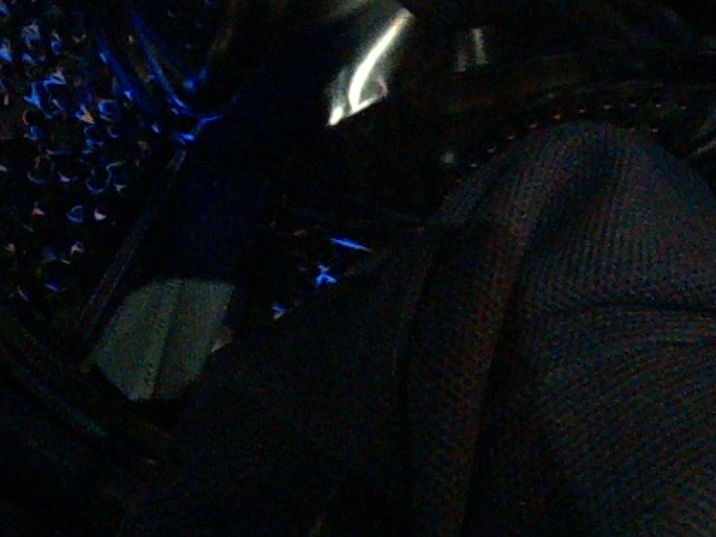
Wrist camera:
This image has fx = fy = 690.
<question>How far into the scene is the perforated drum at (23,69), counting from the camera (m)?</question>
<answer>0.383 m</answer>
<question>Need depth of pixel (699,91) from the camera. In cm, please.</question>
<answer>48.7 cm</answer>
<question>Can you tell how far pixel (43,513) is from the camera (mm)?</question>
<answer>210 mm</answer>
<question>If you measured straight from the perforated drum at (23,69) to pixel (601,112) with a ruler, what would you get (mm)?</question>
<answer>385 mm</answer>
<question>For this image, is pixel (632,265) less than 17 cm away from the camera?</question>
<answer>yes</answer>
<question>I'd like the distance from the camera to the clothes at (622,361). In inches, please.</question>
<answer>2.7 in</answer>
